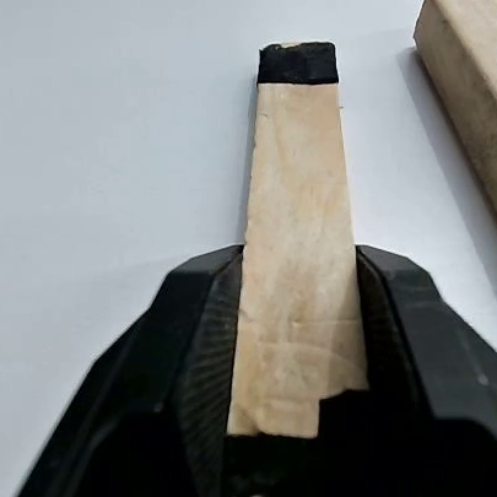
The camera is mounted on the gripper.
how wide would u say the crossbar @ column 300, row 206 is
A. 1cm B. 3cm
B. 3cm
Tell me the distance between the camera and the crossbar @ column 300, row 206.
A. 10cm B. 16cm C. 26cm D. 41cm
A. 10cm
